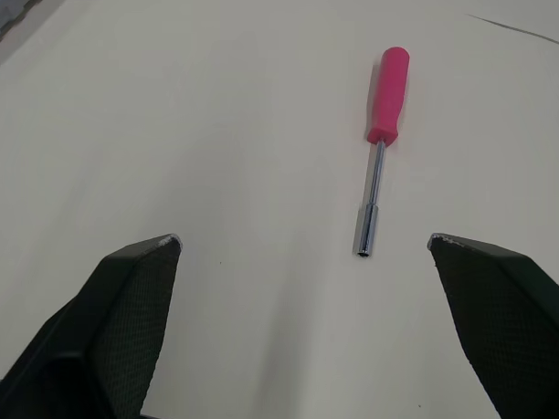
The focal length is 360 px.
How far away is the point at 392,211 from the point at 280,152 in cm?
7.8

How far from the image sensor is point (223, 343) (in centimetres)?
16.9

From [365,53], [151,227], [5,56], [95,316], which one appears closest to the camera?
[95,316]

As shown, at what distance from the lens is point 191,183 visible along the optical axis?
20.4cm

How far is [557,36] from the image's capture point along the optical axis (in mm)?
346

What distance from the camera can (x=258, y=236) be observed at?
0.648 ft

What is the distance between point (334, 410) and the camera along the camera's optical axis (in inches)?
6.48

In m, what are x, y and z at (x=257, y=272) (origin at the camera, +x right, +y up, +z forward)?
(-0.012, -0.033, 0.188)

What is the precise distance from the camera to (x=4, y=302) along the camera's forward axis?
16.0 centimetres

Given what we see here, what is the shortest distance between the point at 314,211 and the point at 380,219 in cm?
4.0

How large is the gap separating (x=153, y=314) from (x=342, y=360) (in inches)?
4.89

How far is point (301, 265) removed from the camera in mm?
195

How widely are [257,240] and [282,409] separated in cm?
8.3

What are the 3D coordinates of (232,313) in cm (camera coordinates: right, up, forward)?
(-2.3, -5.2, 17.6)

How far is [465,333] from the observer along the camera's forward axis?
82mm

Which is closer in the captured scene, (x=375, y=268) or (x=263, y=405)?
(x=263, y=405)

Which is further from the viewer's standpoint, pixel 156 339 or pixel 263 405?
pixel 263 405
